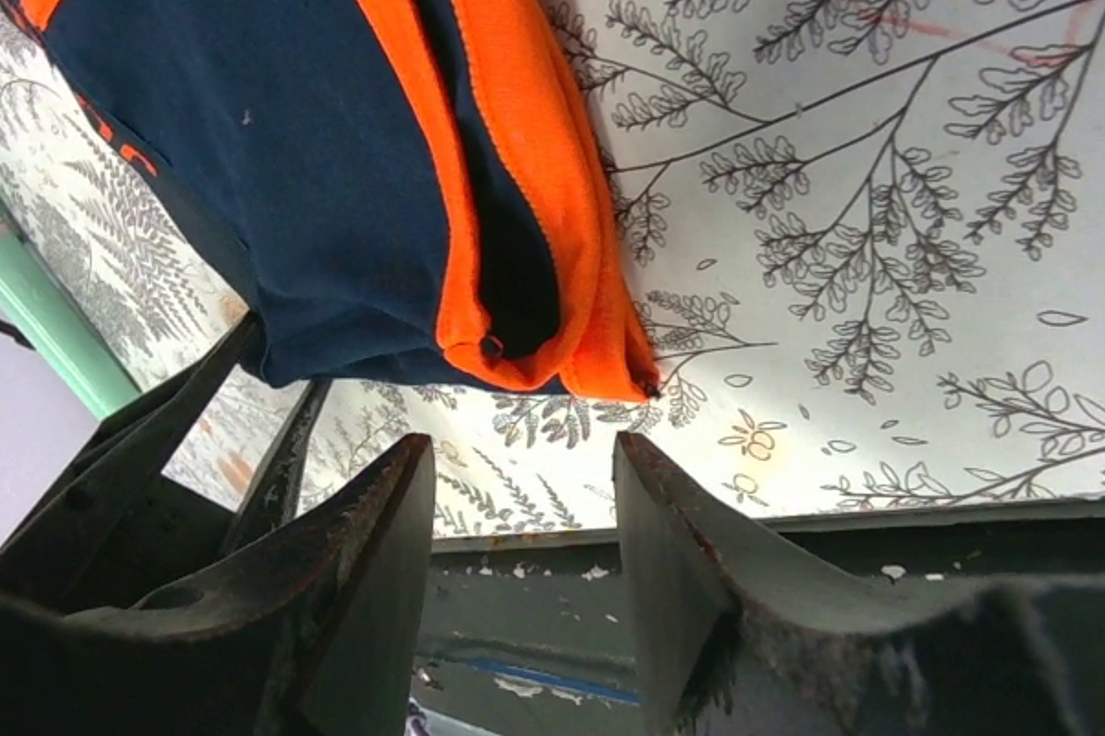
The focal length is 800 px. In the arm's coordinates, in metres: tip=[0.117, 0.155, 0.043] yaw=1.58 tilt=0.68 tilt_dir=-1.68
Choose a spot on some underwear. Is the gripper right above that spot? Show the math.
Underwear: at (301, 52)
Going straight down, the gripper lands at: (606, 371)
Offset right in the image ≈ -0.089 m
Offset up in the image ≈ 0.042 m
Image right, in the arm's axes = (cos(yaw), sin(yaw)) = (cos(1.58), sin(1.58)) = (-0.009, 1.000)
Image up, in the arm's axes = (-sin(yaw), cos(yaw)) = (-1.000, -0.009)
Move = offset right · image right + offset up · image up = -0.089 · (-0.009, 1.000) + 0.042 · (-1.000, -0.009) = (-0.041, -0.089) m
New position = tip + move = (0.117, 0.155) + (-0.041, -0.089) = (0.076, 0.066) m
Distance to move = √((-0.041)² + (-0.089)²) = 0.098 m
Lined up (within 0.02 m)? 0.098 ≥ 0.02, so no
